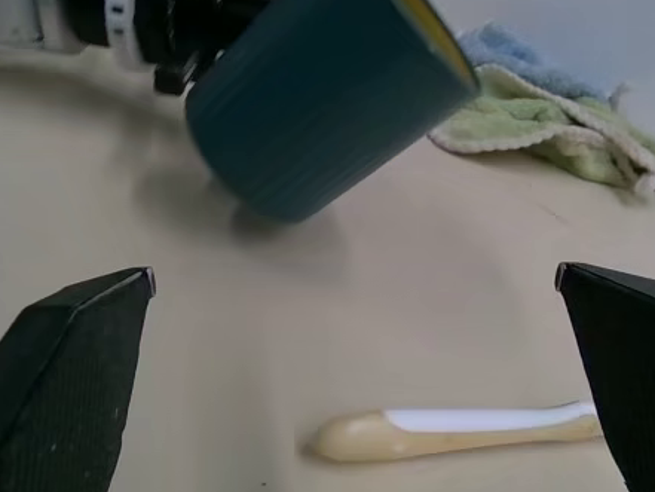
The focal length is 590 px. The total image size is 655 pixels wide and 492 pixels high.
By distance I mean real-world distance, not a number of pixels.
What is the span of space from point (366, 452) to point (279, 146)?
108 mm

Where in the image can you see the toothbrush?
(461, 430)

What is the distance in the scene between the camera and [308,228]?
0.915 ft

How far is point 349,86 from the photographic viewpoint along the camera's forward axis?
0.637ft

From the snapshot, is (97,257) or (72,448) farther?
(97,257)

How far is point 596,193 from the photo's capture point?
44.9 cm

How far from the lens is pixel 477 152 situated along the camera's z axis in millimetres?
443

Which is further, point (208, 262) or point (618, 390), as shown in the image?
point (208, 262)

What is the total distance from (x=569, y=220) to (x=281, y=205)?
240 millimetres

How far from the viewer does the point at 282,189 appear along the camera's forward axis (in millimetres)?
224

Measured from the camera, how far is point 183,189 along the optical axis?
27.4 centimetres

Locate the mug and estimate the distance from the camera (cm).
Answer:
[312,91], 19.8 cm

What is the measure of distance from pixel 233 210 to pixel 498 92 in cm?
35.8

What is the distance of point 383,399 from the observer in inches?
7.99

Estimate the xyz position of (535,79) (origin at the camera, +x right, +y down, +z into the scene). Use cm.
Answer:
(20.7, -16.7, 57.8)

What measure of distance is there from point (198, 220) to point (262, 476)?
125 mm

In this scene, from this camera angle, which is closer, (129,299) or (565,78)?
(129,299)

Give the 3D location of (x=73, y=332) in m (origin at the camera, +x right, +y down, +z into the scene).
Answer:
(-0.031, 0.010, 0.072)

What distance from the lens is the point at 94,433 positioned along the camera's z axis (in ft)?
0.25
